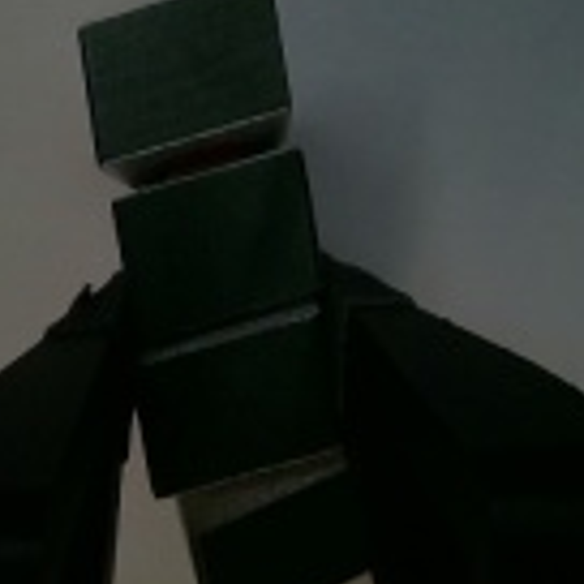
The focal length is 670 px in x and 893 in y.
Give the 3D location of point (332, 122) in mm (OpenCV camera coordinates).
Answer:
(12, -38, 200)

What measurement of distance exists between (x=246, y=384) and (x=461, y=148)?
0.342 feet

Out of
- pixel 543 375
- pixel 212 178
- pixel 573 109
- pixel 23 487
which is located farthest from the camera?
pixel 573 109

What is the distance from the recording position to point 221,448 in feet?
0.389

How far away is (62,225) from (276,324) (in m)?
0.119

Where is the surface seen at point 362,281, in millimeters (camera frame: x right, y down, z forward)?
(13, -2, 129)

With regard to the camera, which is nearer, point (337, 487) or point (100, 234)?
point (337, 487)

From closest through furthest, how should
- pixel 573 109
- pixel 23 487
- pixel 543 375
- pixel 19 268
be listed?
pixel 23 487 → pixel 543 375 → pixel 573 109 → pixel 19 268

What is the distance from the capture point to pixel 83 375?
0.313ft

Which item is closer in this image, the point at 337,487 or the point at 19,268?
the point at 337,487

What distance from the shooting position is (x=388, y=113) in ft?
0.649

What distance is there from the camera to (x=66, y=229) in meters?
0.212

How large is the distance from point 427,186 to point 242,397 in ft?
0.325

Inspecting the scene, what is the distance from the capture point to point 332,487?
0.410ft

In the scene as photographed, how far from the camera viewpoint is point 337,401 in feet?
0.410

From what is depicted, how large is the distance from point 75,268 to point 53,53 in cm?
5.3

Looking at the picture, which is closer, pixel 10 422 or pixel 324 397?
pixel 10 422

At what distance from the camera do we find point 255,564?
124mm

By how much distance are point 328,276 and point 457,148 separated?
83 millimetres

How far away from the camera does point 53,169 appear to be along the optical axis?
0.693 feet

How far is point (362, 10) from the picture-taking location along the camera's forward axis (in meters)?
0.196

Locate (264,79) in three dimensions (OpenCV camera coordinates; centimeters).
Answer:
(-0.5, -2.7, 11.2)

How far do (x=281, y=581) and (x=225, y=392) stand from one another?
0.028m
